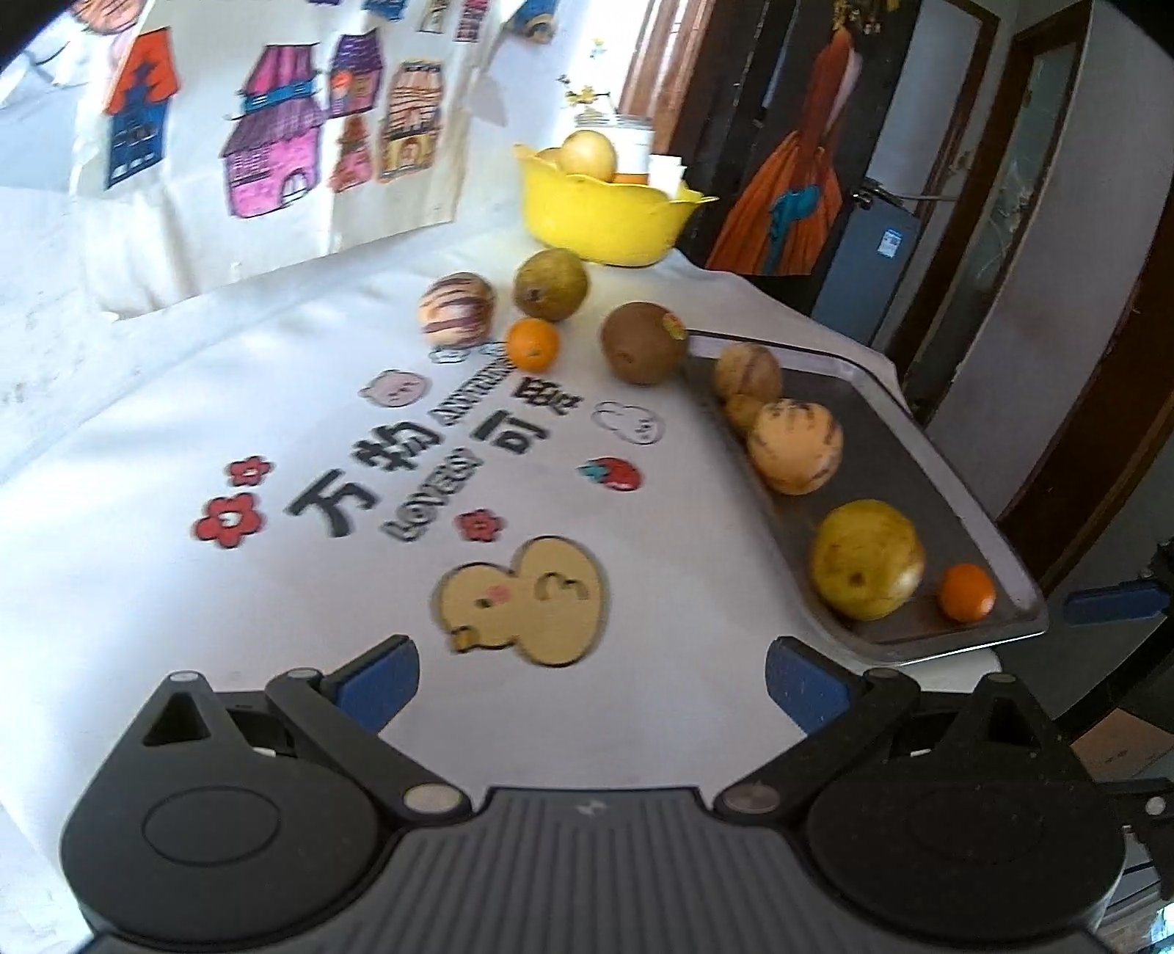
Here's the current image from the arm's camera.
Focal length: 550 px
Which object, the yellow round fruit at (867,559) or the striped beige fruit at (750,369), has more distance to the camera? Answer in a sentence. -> Of the yellow round fruit at (867,559) and the striped beige fruit at (750,369), the camera is farther from the striped beige fruit.
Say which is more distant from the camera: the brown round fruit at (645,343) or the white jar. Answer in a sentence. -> Between the brown round fruit at (645,343) and the white jar, the object deeper in the scene is the white jar.
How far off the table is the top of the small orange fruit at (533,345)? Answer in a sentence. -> Measured up from the table, the highest point of the small orange fruit at (533,345) is at 2.7 cm.
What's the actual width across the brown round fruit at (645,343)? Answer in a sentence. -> Side to side, the width of the brown round fruit at (645,343) is about 5.4 cm.
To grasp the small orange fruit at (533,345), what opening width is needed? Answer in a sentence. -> The small orange fruit at (533,345) is roughly 3.2 cm across.
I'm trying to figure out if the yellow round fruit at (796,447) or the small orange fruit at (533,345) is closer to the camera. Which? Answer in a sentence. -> Of the yellow round fruit at (796,447) and the small orange fruit at (533,345), nearest the camera position is the yellow round fruit.
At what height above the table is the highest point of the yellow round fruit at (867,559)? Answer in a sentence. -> Measured up from the table, the highest point of the yellow round fruit at (867,559) is at 5.2 cm.
